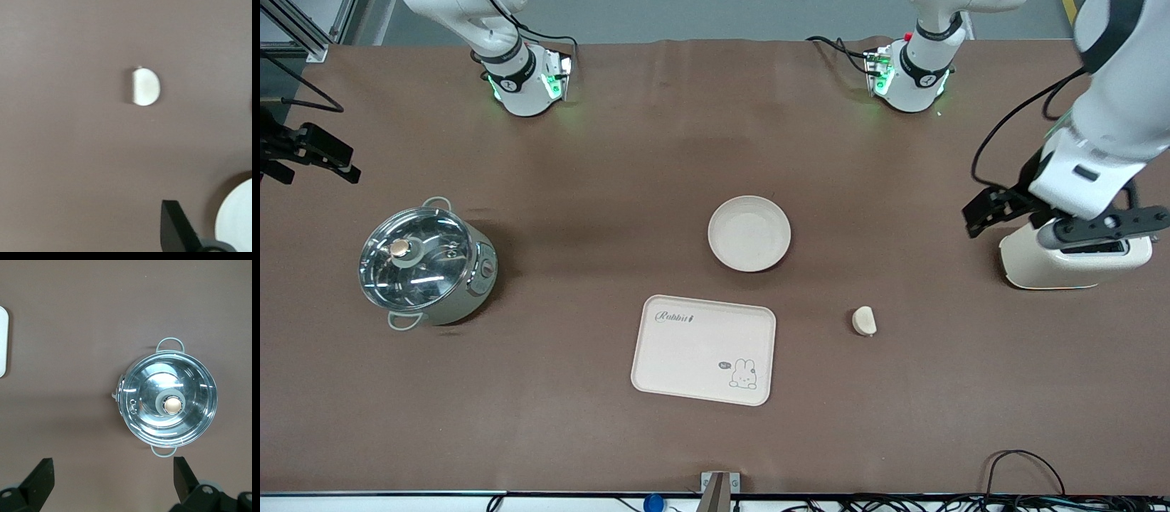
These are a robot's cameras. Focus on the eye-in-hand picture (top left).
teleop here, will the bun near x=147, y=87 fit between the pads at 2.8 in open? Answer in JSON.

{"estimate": true}

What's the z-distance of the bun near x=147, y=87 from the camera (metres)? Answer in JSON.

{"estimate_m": 0.560}

